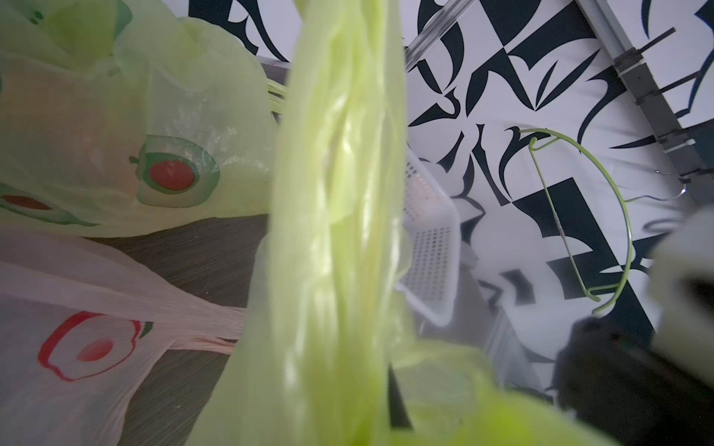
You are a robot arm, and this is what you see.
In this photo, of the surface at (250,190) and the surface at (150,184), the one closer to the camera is the surface at (150,184).
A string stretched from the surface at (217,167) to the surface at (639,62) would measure 27.4 inches.
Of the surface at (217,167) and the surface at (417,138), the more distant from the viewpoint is the surface at (417,138).
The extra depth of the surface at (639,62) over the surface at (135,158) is 12.1 inches.
